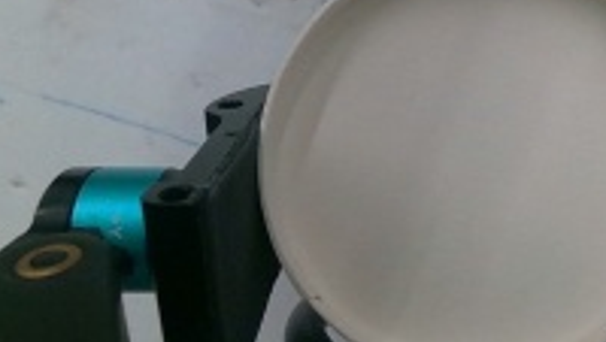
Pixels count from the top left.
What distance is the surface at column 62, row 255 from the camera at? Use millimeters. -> That's 75 millimeters.
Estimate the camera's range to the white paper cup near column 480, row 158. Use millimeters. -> Roughly 70 millimeters from the viewpoint.
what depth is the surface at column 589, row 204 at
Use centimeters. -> Approximately 6.7 centimeters.
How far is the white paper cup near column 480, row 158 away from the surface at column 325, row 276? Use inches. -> 0.9 inches
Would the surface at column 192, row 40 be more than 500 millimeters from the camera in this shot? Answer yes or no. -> No.
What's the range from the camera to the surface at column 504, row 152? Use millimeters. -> Its depth is about 70 millimeters.
